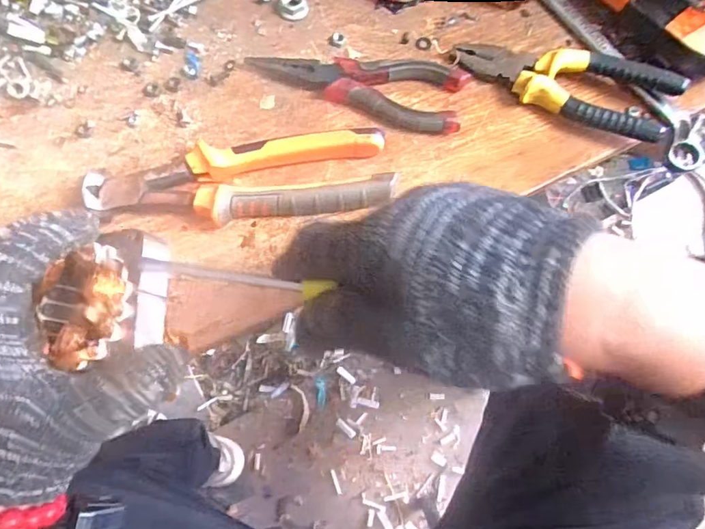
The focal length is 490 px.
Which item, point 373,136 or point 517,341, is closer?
point 517,341

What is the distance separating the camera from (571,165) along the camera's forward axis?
344 millimetres

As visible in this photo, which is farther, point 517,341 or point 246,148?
point 246,148

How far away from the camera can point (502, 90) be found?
357 mm

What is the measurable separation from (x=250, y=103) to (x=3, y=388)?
0.761 feet

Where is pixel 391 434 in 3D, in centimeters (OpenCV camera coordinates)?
(7.6, 32.7, 94.7)

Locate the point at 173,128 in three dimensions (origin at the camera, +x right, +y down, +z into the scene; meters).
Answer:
(-0.127, -0.097, 0.354)

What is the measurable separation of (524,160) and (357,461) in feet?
2.432

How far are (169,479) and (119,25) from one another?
0.437m

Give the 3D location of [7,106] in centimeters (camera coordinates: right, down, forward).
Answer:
(-24.5, -11.2, 35.8)

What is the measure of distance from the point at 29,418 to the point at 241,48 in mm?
280

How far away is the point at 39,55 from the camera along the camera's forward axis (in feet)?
1.205

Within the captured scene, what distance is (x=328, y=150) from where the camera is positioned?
0.330 meters

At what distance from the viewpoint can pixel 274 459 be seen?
0.934m

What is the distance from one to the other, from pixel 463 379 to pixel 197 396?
950 millimetres

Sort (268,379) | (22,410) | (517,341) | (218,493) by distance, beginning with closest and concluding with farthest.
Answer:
1. (517,341)
2. (22,410)
3. (218,493)
4. (268,379)

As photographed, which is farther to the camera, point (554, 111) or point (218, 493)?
point (218, 493)

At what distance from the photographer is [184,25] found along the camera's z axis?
37.6 cm

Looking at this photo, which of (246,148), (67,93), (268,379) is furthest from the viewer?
(268,379)

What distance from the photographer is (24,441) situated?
0.239m

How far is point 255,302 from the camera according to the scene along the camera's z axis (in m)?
0.323

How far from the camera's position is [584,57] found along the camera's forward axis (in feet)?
1.116

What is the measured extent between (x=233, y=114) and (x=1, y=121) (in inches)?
6.43
